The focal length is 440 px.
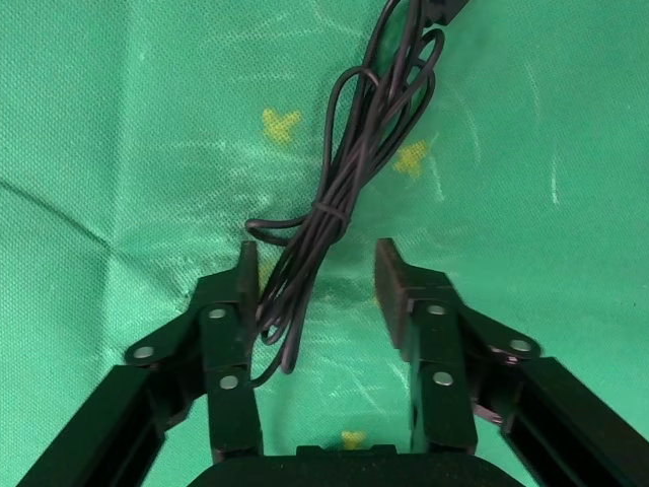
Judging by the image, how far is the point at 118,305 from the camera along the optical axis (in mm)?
160

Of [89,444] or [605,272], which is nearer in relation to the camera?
[89,444]

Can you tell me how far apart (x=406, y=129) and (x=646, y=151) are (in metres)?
0.12

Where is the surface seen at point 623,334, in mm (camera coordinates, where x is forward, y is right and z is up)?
(233, 150, -46)

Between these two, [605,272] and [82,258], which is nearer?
[82,258]

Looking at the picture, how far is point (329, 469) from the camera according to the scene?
0.07m

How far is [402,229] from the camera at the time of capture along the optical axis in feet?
0.60

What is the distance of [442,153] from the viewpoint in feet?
0.59

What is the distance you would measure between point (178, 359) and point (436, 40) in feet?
0.43

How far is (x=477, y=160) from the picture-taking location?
0.18 m

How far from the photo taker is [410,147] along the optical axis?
175mm

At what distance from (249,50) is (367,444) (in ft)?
0.59

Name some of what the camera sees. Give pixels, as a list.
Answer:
- thin black cord (345, 184)

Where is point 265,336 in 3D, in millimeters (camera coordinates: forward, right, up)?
(175, -24, -37)

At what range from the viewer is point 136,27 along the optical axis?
13.8cm

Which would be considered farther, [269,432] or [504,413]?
[269,432]

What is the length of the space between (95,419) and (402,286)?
8.5 centimetres

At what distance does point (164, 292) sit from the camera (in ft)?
0.54
